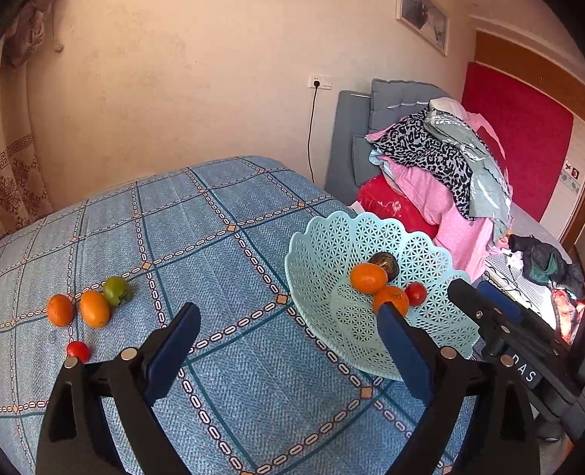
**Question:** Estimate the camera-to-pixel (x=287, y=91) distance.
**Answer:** approximately 1104 millimeters

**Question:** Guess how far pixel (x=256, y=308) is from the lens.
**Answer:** approximately 230 millimeters

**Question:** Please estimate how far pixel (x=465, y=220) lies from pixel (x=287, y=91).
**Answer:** approximately 1123 millimeters

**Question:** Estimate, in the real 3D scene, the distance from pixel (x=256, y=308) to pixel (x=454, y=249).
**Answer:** approximately 1113 millimeters

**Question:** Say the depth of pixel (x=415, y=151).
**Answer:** approximately 1162 millimeters

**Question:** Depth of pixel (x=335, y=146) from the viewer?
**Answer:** approximately 1469 millimeters

